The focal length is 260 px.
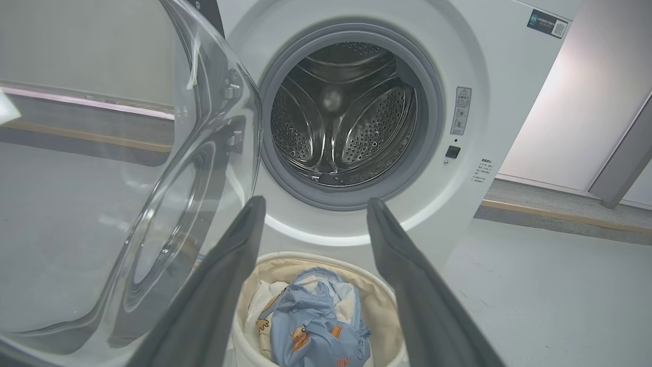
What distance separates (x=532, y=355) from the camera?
2.256 ft

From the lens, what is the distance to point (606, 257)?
1.276m

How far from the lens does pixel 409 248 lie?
0.079 meters

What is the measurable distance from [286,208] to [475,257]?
898 mm

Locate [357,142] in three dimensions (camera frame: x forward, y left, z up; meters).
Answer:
(0.848, -0.101, 0.134)

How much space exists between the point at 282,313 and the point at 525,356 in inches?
27.75

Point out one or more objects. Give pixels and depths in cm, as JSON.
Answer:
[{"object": "washing machine", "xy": [491, 62], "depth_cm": 40.0}, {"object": "cream basket", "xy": [376, 286], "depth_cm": 53.2}]

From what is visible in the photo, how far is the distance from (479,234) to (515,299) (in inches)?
15.04

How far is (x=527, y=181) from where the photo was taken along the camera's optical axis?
1675 millimetres

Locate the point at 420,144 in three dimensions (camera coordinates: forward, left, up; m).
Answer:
(0.489, -0.179, 0.075)

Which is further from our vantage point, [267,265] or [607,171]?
[607,171]

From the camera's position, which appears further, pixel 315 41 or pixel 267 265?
pixel 267 265

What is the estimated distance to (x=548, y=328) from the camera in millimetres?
788

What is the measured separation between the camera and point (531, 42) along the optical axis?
0.389 m

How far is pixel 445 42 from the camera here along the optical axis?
39.7 cm

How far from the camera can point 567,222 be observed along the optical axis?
1425 mm

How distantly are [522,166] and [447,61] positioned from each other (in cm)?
165.1

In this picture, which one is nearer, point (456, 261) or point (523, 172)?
point (456, 261)
